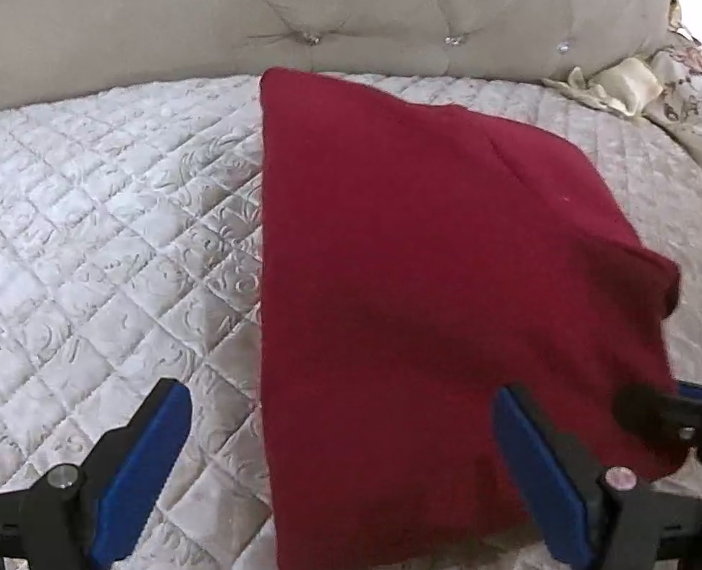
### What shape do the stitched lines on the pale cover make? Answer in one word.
Diamonds

### What distance separates the white quilted bed at (32, 278) from the camera, in m? Round it.
0.21

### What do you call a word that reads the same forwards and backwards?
A palindrome

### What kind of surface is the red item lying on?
It is lying on a pale quilted bedspread.

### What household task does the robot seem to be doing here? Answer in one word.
Folding

